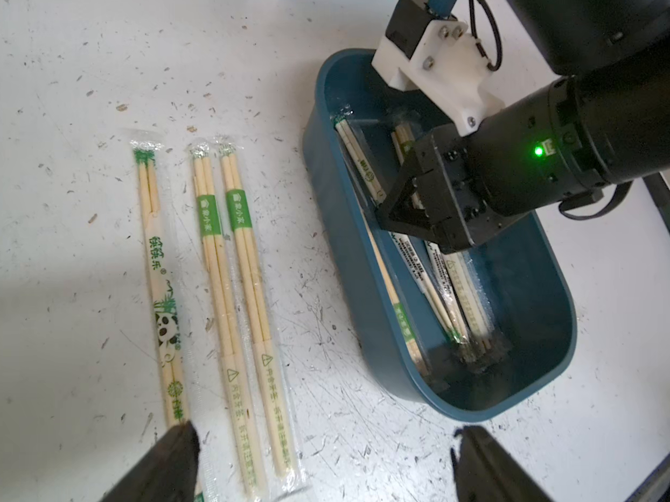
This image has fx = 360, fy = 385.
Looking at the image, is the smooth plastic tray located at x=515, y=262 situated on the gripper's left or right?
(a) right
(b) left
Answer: a
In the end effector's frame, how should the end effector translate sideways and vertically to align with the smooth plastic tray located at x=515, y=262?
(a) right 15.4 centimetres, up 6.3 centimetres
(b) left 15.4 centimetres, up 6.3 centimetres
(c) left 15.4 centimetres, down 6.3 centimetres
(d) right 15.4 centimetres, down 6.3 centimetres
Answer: d
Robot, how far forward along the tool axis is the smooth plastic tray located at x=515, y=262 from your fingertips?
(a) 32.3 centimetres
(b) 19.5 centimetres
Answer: b
